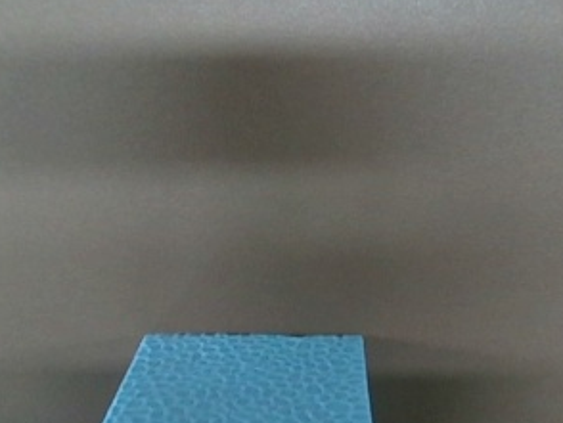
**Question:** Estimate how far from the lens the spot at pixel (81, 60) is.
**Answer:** The depth of the spot at pixel (81, 60) is 19.0 centimetres.

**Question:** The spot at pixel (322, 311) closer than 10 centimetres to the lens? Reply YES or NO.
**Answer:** NO

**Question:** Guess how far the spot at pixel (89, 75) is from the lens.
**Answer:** From the viewpoint of this photo, the spot at pixel (89, 75) is 19.1 centimetres away.

